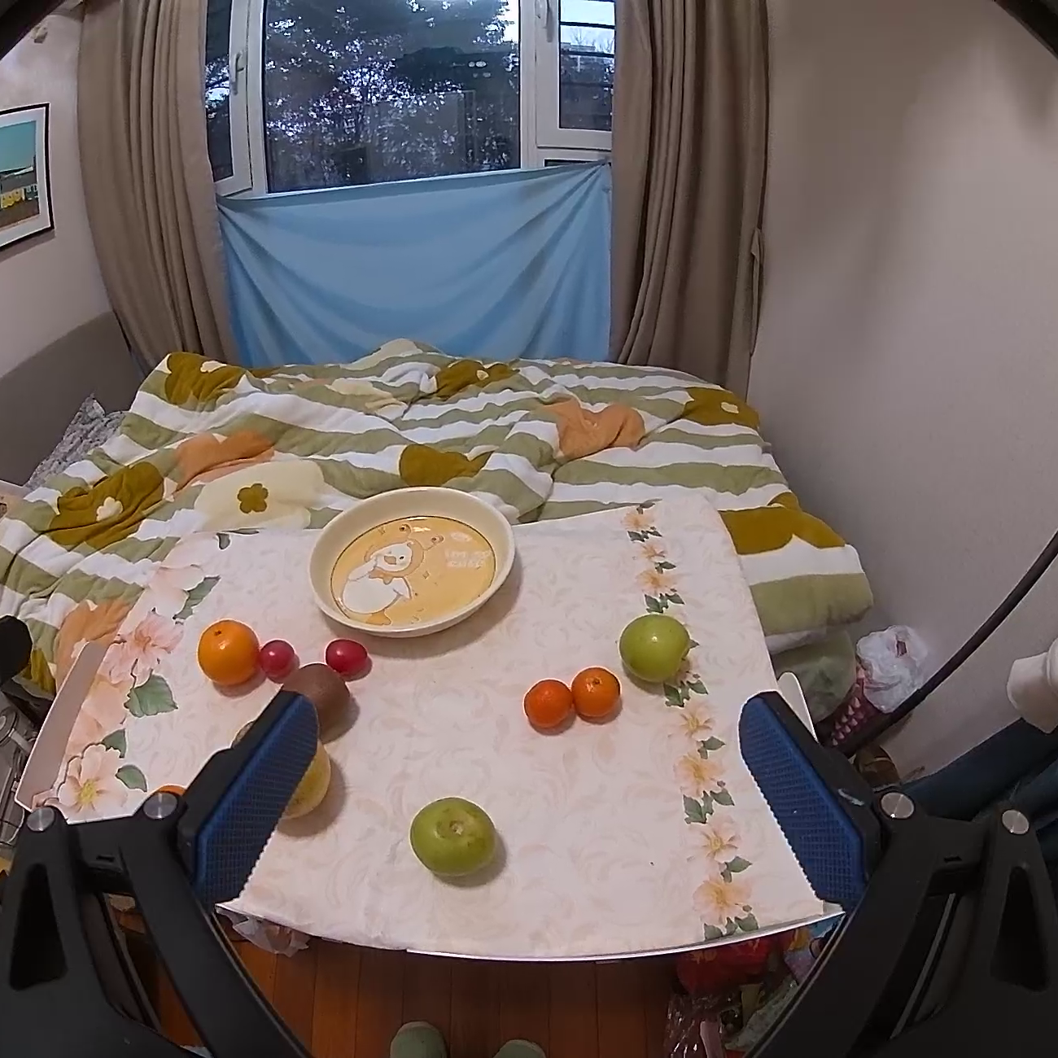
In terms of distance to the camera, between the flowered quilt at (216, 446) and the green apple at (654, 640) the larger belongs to the flowered quilt.
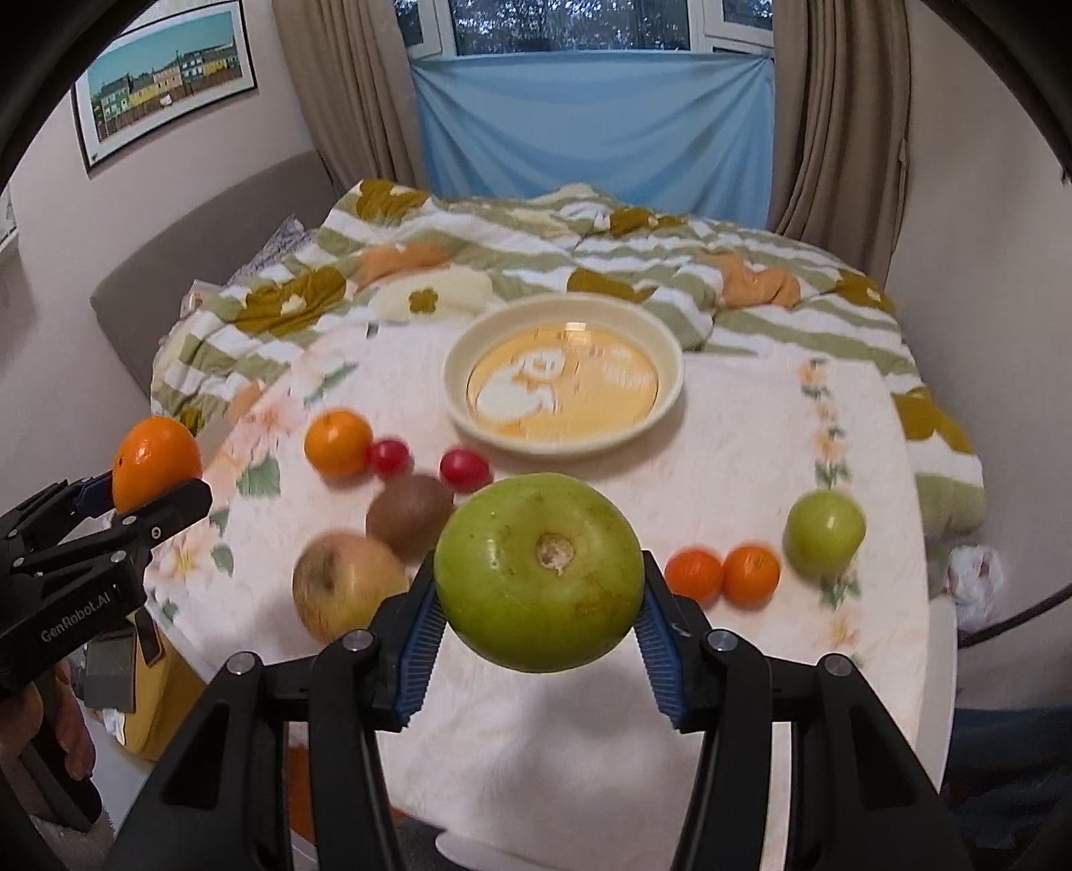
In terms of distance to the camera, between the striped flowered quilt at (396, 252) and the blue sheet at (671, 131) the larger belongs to the blue sheet.
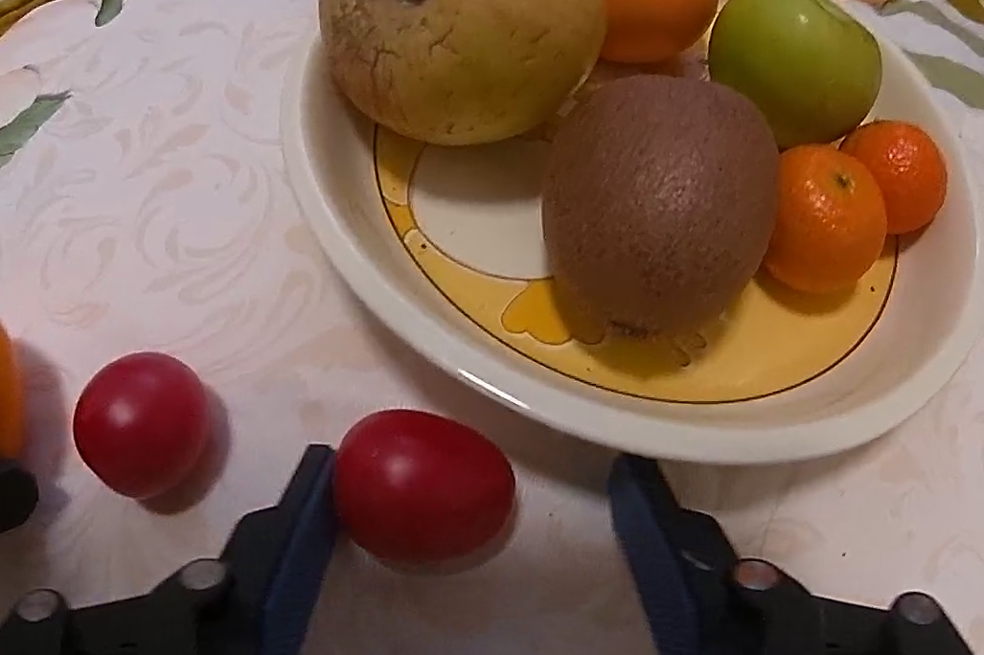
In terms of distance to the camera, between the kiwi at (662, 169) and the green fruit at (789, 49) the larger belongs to the green fruit.
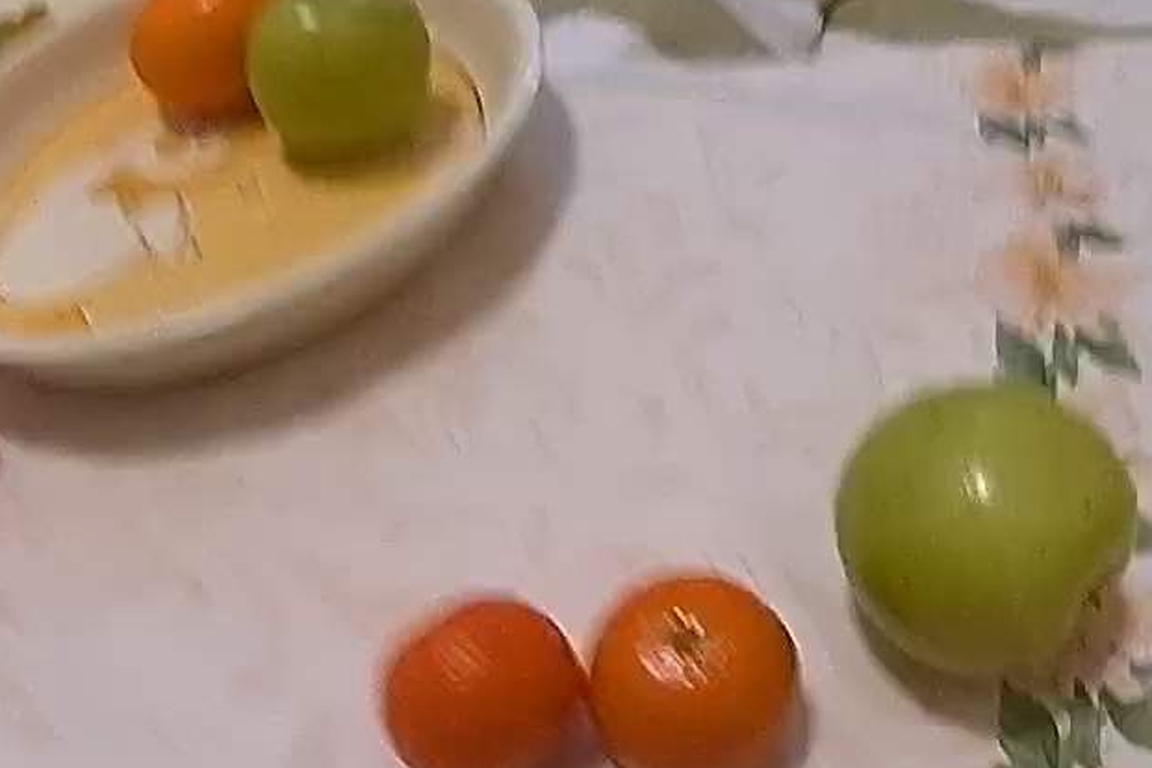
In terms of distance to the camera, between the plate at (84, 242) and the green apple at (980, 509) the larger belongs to the plate.
